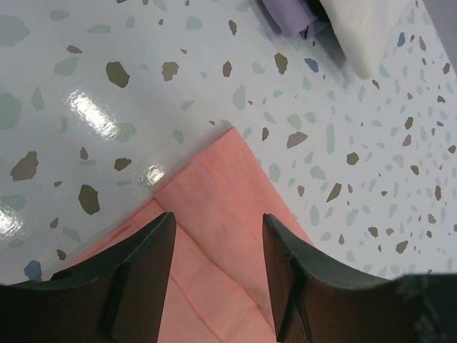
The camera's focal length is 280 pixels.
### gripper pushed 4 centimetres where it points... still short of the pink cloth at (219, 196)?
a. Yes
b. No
a

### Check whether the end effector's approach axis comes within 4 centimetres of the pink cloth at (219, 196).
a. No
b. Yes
a

